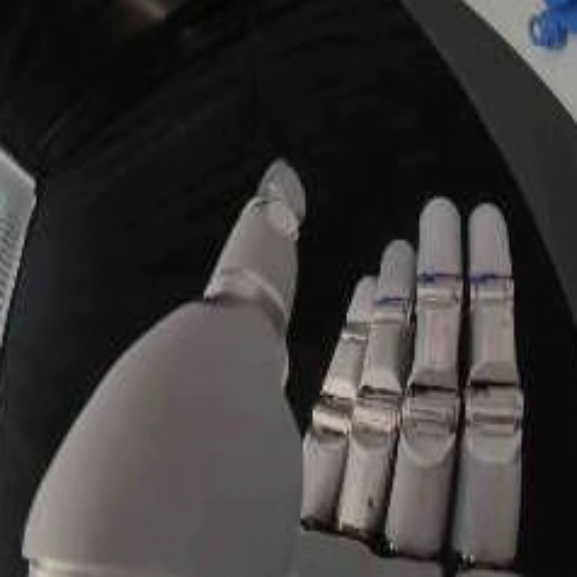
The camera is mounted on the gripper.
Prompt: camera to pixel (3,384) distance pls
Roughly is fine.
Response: From the viewpoint of this photo, pixel (3,384) is 107 centimetres away.

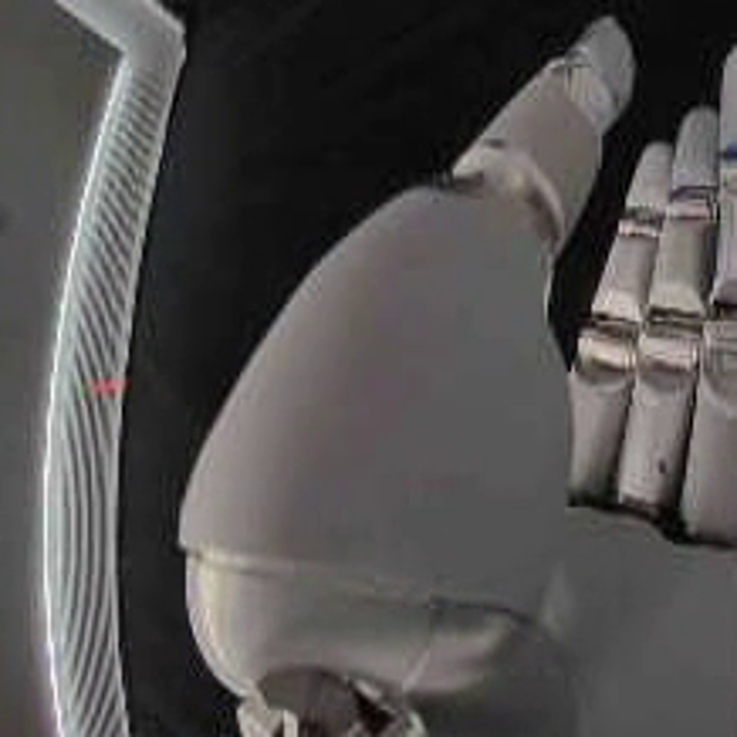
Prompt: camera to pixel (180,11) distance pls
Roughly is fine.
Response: From the viewpoint of this photo, pixel (180,11) is 162 centimetres away.

